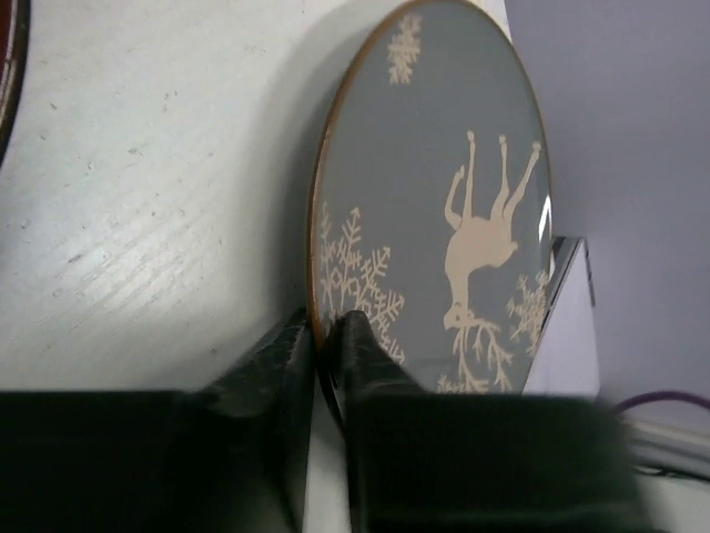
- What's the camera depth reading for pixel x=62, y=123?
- 9.0 cm
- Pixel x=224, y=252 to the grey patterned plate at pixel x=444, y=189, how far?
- 11.0 cm
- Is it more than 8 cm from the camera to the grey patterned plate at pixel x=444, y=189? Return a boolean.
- true
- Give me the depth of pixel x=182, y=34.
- 10.8 cm
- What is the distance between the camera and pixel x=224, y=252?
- 12.2 cm
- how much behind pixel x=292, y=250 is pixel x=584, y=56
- 17.0 cm
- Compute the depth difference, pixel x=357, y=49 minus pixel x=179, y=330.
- 4.2 cm
